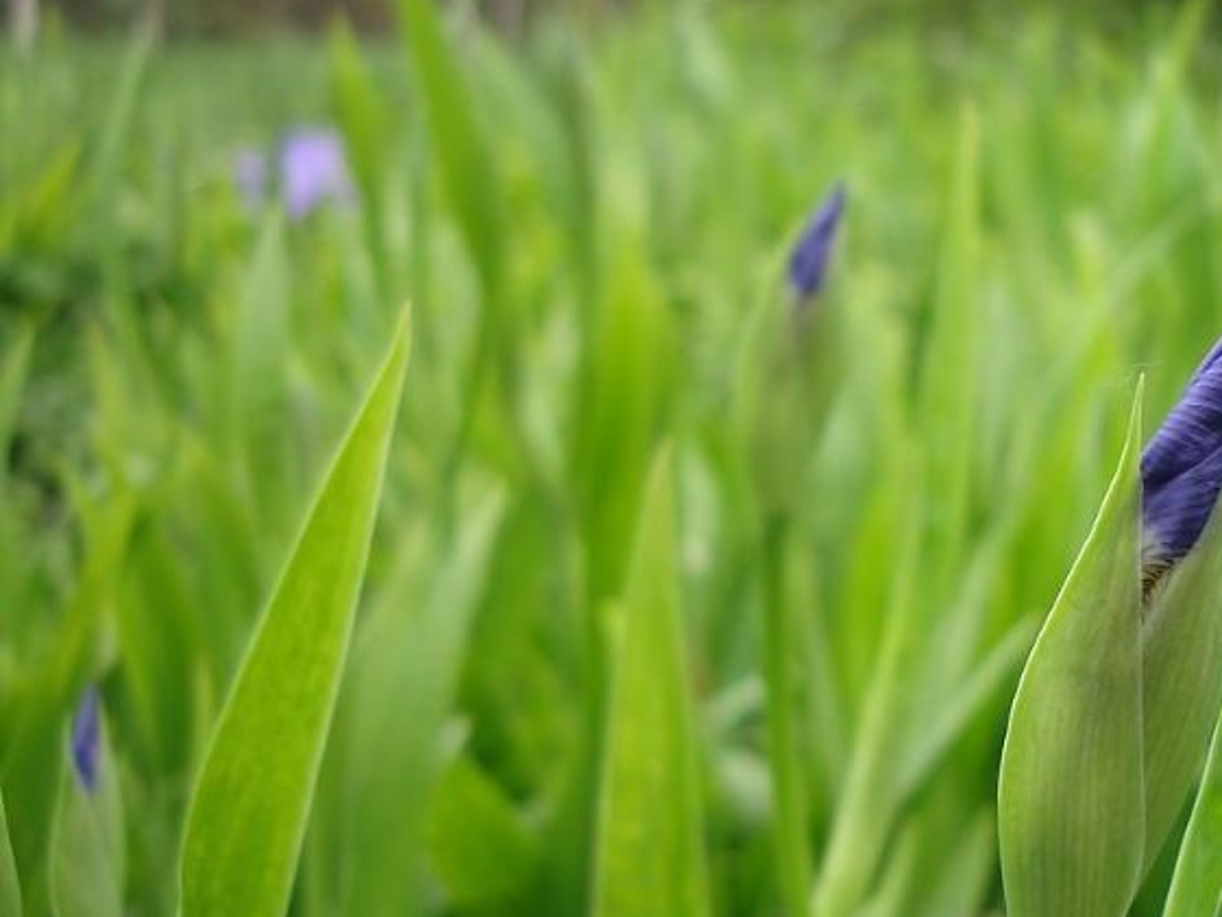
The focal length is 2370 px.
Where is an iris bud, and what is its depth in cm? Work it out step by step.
Location: (793, 360)
Edge pixels: (767, 508), (837, 186)
Size in the image = √((837 − 767)² + (508 − 186)²) = 330 px
Actual size ≈ 5.5 cm
Distance = focal length × actual size ÷ size in the image = 2370 × 5.5 ÷ 330 = 39.5 cm
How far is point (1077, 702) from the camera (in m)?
0.253
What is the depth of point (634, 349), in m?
0.479
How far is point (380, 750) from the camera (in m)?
0.374
